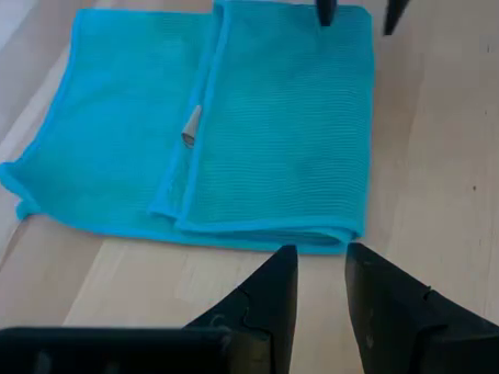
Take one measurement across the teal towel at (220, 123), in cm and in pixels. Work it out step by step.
Real span: about 20.0 cm
Edges: (47, 114), (370, 132)
Span in pixels = sqrt((370 - 47)^2 + (132 - 114)^2) = 324 px
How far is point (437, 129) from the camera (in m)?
0.200
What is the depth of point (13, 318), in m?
0.176
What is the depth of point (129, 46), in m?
0.239
